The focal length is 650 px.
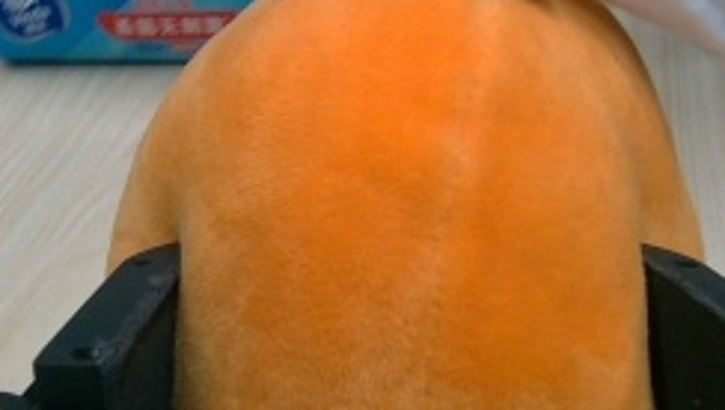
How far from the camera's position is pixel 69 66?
11.71 inches

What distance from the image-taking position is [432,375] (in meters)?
0.07

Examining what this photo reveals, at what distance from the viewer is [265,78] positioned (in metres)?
0.08

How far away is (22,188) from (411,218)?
0.709 ft

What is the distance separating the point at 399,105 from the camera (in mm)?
78

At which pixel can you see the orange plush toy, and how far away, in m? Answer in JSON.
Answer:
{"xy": [417, 286], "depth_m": 0.071}

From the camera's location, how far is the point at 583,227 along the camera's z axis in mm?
77

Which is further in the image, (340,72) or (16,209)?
(16,209)

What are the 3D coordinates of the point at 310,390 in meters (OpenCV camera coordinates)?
(-0.006, 0.020, 0.069)

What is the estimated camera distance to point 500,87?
0.08 metres

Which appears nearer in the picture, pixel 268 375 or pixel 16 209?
pixel 268 375

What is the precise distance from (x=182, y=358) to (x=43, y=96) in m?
0.25

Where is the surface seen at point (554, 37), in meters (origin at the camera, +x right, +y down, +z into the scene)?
(0.026, -0.023, 0.089)

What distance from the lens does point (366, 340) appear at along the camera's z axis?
7.0 cm

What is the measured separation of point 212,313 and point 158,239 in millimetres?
20

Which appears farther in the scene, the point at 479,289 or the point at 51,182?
the point at 51,182

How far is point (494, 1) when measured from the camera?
0.09 metres

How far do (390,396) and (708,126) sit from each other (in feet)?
0.73
